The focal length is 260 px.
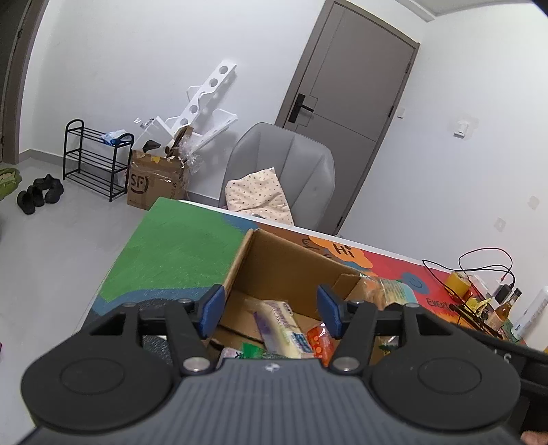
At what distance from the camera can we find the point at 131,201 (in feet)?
5.562

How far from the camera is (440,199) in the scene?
1.211m

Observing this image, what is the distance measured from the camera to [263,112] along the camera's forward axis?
1796 millimetres

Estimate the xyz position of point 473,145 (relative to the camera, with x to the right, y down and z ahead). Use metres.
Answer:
(1.089, -0.447, 0.992)

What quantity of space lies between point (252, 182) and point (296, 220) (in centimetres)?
26.2

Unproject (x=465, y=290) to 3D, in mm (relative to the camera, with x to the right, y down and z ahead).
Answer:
(574, 181, 576)

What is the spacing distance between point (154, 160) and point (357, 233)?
1.649 m

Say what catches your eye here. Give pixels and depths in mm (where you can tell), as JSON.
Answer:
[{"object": "open cardboard box", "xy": [274, 263], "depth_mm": 319}, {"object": "grey chair", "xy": [284, 162], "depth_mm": 1138}, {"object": "black shoe rack", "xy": [95, 162], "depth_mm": 1775}, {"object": "green wrapper", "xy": [252, 349]}, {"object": "desk", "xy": [177, 253], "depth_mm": 377}, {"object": "pale yellow snack pack", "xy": [286, 324], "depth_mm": 273}]

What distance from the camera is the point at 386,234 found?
1632mm

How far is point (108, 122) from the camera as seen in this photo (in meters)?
1.643

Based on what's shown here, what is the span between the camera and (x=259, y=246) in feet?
1.020

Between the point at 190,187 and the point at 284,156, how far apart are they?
1.119 meters

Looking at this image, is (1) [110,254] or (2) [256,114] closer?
(1) [110,254]

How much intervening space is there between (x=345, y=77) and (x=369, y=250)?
1640mm

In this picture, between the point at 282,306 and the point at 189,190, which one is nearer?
the point at 282,306

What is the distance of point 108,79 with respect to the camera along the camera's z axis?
1470 millimetres

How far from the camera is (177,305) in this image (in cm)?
9.6

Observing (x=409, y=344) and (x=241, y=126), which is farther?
(x=241, y=126)
